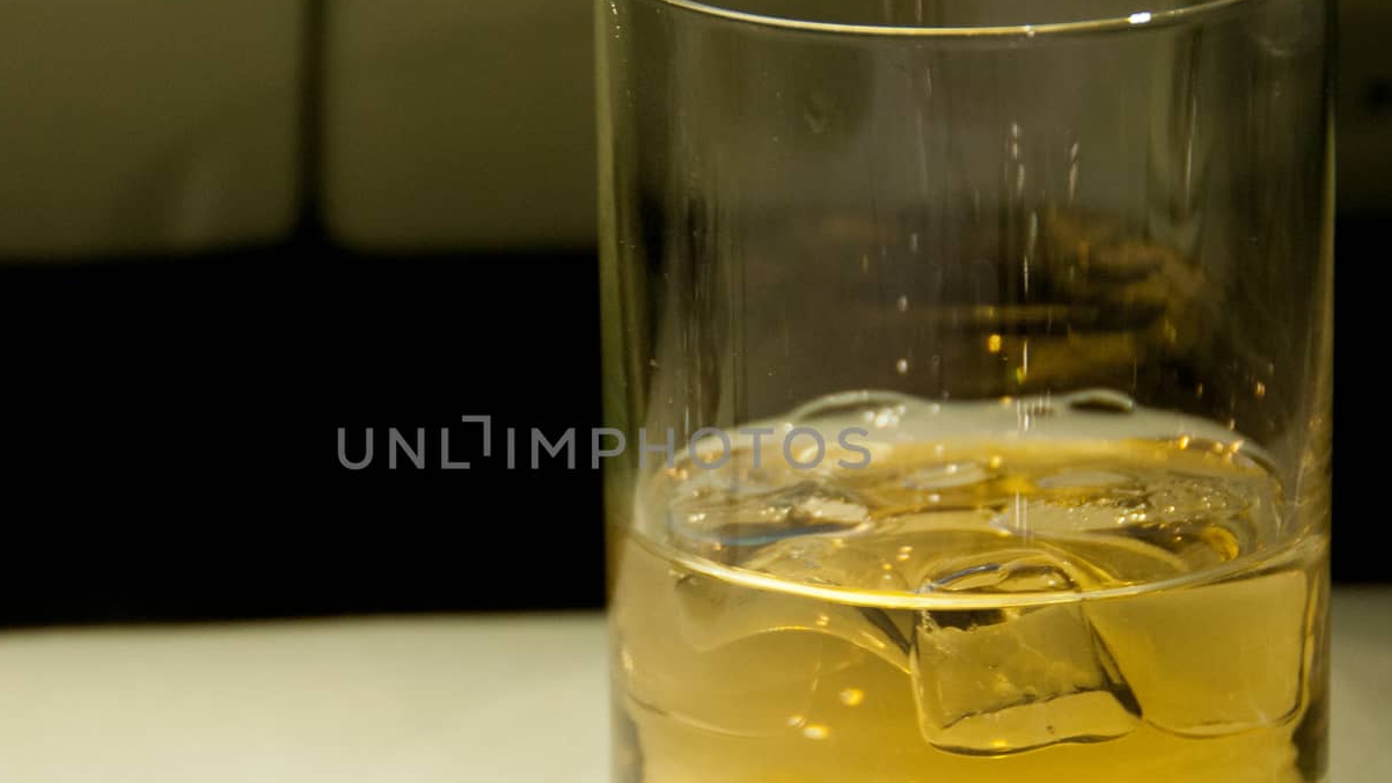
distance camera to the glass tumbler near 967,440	385 mm
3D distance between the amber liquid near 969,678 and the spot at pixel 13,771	126 mm
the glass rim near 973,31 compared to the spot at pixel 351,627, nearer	The glass rim near 973,31
